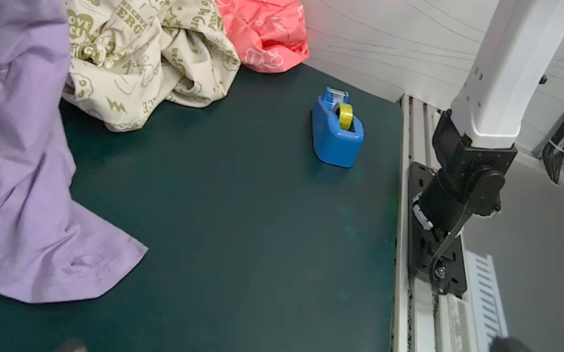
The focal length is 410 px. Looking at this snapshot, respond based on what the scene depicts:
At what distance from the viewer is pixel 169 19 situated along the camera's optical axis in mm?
515

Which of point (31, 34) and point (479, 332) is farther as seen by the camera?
point (479, 332)

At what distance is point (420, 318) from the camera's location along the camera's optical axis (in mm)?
458

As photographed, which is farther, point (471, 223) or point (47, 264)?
point (471, 223)

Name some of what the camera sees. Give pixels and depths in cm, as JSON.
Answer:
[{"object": "coral-pink cloth", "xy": [262, 22], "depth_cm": 69.7}, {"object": "mat", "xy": [224, 269], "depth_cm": 42.2}]

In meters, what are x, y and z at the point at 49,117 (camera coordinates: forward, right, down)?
(0.357, -0.201, -0.049)

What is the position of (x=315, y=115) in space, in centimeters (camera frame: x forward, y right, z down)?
(63.3, 5.2, -9.0)

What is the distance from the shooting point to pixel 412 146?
71.2cm

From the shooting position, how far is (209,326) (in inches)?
14.87

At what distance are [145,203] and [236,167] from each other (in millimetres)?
125

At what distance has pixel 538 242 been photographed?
2.063 feet

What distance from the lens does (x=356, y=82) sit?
33.19 inches

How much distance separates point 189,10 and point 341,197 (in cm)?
30.4

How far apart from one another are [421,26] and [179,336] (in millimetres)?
650

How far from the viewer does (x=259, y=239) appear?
462 millimetres

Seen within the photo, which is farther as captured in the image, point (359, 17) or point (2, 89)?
point (359, 17)

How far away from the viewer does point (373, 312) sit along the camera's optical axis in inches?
17.58

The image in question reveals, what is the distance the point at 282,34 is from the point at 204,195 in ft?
1.13
